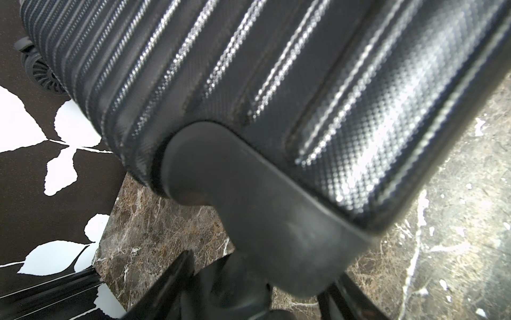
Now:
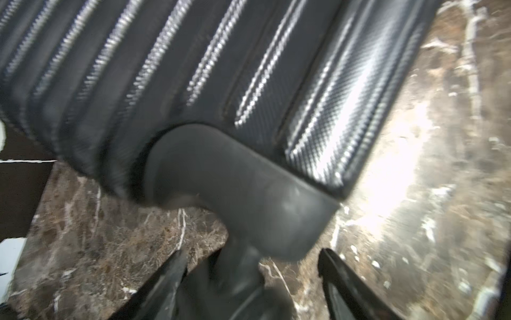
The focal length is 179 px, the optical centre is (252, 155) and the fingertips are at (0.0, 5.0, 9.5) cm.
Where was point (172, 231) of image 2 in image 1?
[221, 226]
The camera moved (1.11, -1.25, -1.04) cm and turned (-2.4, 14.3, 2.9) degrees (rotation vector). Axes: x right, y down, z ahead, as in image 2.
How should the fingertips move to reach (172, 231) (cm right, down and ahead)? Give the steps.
In image 1: (221, 226)
Lens distortion: small
Without the rotation = (221, 226) rotated by (2.4, -14.3, -2.9) degrees = (177, 225)
Parallax in y = 225 - 231 = -6 px, too small to triangulate
Depth ≈ 29.6 cm
Right of the camera ≈ -13.1 cm
Down from the camera ≈ 11.7 cm
From the fingertips = (right, down, depth) - fingertips = (-13.1, 11.7, 29.6) - (0.0, 5.0, 9.5) = (-13.1, 6.7, 20.1) cm
Would closing now pinch that exact spot? no
